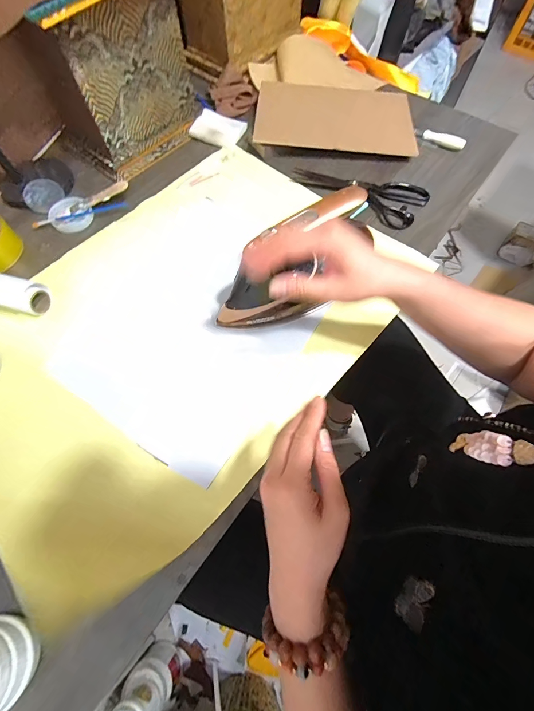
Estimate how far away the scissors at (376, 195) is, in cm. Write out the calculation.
Opposite edges: (292, 178), (430, 197)
Actual size parallel to the image plane ~ 25.7 cm
Size in the image = sqrt((430 - 292)**2 + (197 - 178)**2) = 139 px
Focal length ~ 320 px
Depth = focal length * actual size / size in the image = 320 * 25.7 / 139 = 59.2 cm
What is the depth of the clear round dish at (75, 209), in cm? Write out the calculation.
Opposite edges: (47, 216), (94, 216)
Actual size parallel to the image plane ~ 8.1 cm
Size in the image = 94 - 47 = 47 px
Depth = focal length * actual size / size in the image = 320 * 8.1 / 47 = 55.1 cm
